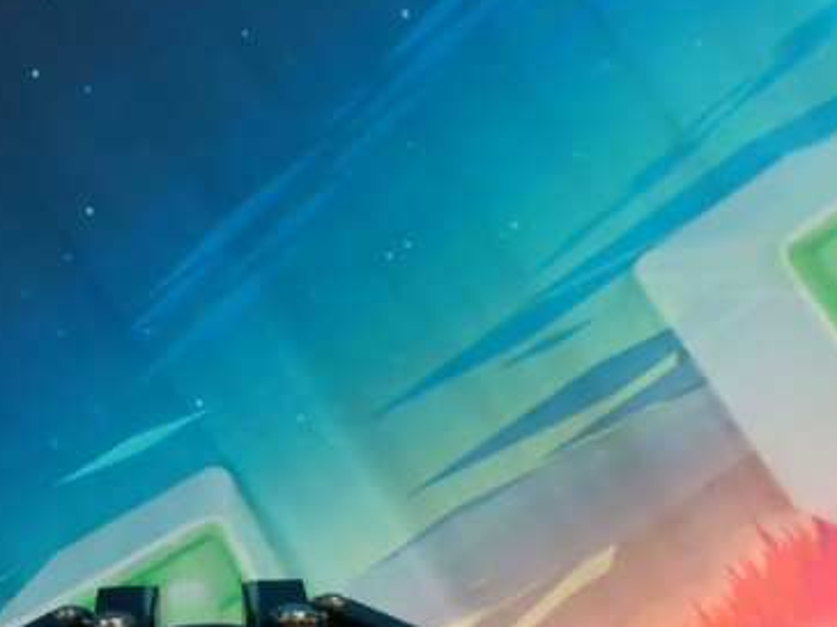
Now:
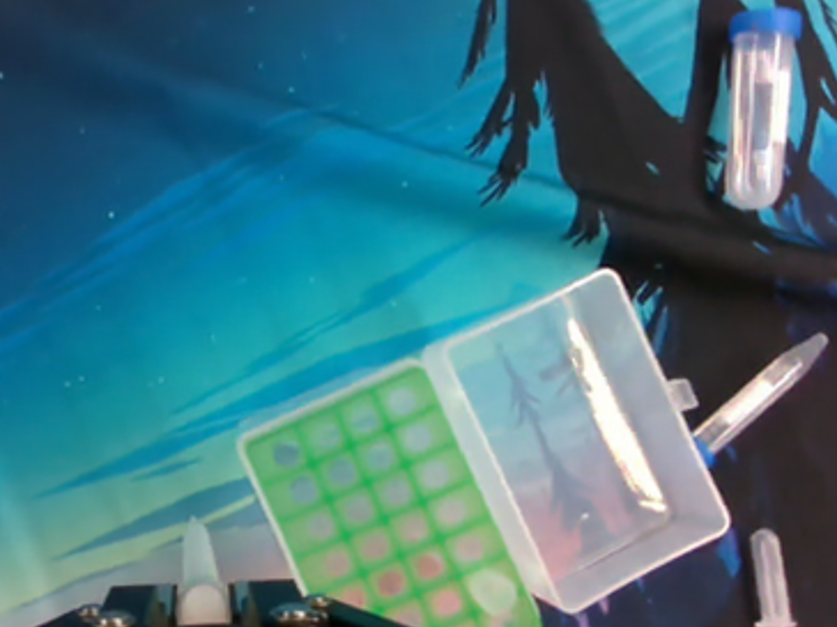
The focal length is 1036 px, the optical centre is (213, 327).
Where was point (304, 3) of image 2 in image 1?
out of view
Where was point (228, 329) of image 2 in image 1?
[596, 137]
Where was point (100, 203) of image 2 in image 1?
[386, 0]
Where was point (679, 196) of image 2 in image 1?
out of view
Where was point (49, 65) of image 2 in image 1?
out of view
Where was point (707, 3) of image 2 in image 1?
out of view
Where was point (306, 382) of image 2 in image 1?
[720, 188]
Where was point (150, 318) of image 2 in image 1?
[485, 144]
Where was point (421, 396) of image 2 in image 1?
out of view
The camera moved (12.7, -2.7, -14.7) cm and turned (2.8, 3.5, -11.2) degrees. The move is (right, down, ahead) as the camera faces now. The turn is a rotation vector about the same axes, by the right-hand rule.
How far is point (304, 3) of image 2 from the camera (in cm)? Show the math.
In image 1: out of view, so can't triangulate
Estimated depth ~ 57.2 cm
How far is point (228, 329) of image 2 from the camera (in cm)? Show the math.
In image 1: (596, 137)
Lens distortion: small
Corrected for the turn = (596, 137) rotated by (-2.8, -3.5, 11.2) degrees = (548, 262)
Shift in x = 548 - 228 = 320 px
Pixels from centre = 548 - 213 = 335 px
Depth = (focal length * move right - pixels from centre * move ahead) / shift = (1036 * 12.7 - 335 * (-14.7)) / 320 = (13157.2 - (-4924.5)) / 320 = 18081.7 / 320 = 56.5 cm
